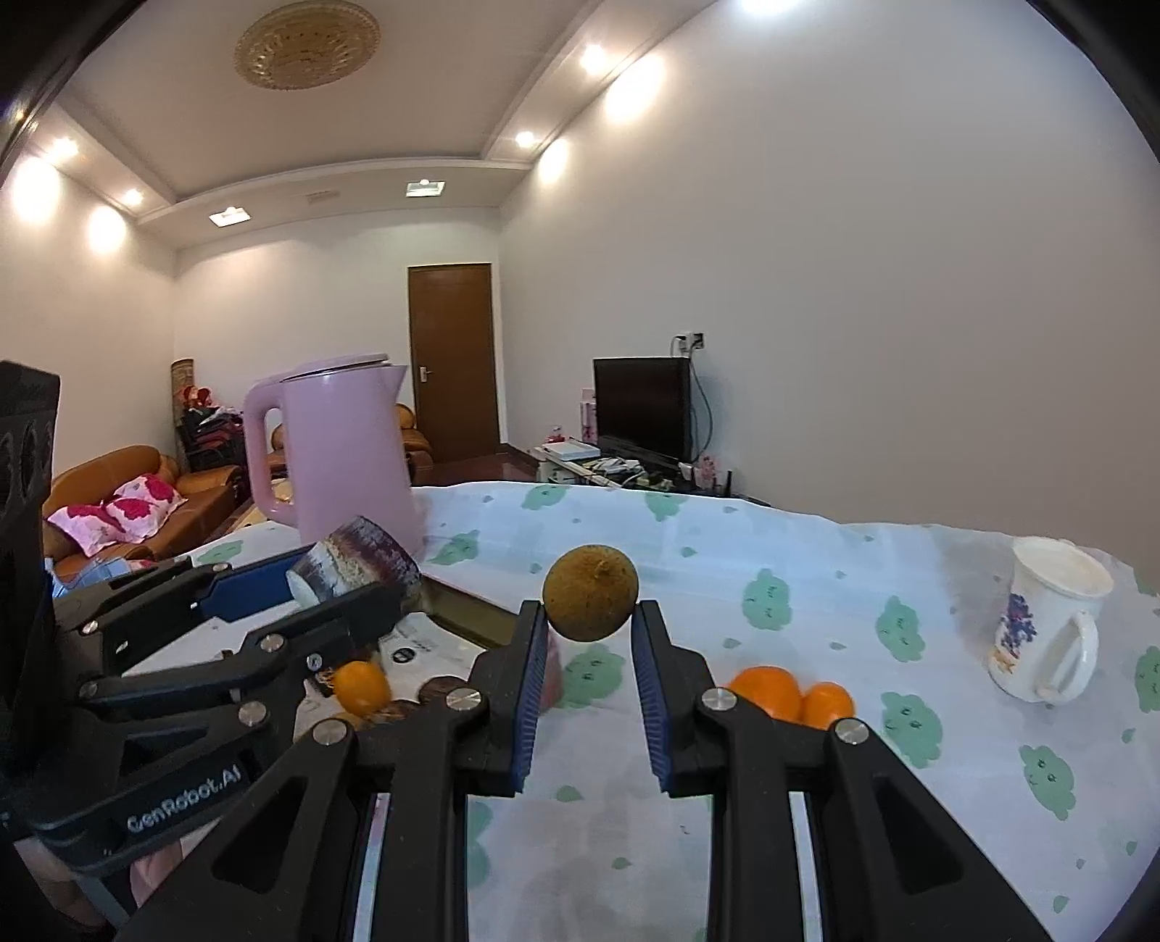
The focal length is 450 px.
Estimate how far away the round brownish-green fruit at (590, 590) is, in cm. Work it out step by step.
Actual span ≈ 2.6 cm
Edge pixels: (590, 545), (590, 640)
Apparent span = 640 - 545 = 95 px
Distance = focal length * actual span / apparent span = 450 * 2.6 / 95 = 12.3 cm
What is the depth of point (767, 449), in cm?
156.2
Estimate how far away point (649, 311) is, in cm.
207.5
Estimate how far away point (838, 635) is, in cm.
29.7
